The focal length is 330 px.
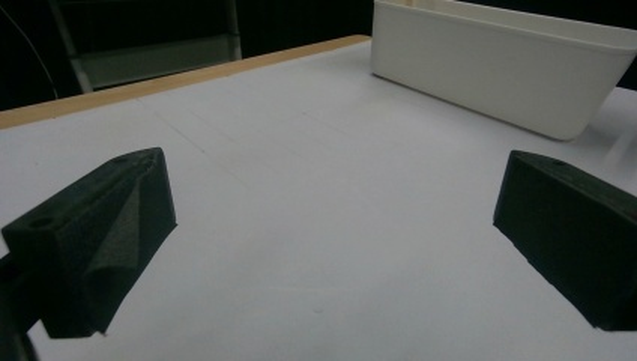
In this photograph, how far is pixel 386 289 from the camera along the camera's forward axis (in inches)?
7.35

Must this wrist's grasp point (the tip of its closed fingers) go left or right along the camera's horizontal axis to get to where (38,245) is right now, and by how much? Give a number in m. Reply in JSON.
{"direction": "left", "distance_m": 0.049}

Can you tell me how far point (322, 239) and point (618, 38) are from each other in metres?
0.376

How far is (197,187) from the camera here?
252mm

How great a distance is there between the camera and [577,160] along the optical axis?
0.314 metres

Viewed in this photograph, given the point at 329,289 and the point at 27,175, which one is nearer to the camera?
the point at 329,289

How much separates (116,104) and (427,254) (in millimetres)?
357

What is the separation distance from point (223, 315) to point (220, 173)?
0.128m

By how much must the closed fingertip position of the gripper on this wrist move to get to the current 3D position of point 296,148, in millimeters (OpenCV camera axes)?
(-25, -26, 196)

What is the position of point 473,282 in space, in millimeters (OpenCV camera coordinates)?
(93, 60, 194)

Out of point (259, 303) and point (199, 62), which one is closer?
point (259, 303)

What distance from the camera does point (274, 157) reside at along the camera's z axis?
290mm

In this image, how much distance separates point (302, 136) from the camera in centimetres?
32.2

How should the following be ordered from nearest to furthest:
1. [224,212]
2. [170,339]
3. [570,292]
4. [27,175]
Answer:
[570,292] → [170,339] → [224,212] → [27,175]

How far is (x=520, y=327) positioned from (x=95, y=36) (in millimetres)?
1868

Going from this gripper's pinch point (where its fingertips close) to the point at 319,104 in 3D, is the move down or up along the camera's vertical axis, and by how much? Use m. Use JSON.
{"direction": "up", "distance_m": 0.085}

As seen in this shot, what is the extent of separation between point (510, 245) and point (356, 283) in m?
0.112

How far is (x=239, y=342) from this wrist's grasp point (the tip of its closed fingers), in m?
0.107

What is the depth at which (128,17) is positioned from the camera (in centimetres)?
151.7

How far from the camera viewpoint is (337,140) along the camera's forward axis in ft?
1.049

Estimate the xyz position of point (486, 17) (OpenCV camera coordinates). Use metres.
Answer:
(0.210, -0.205, 0.407)

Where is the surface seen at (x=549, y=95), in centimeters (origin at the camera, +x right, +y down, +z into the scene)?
(22.7, -8.4, 31.9)

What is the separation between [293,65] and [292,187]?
0.297m

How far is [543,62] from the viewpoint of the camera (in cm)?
31.0

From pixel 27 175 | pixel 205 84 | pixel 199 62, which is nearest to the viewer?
pixel 27 175

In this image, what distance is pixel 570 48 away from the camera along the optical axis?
291 millimetres

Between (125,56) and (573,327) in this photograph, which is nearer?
(573,327)
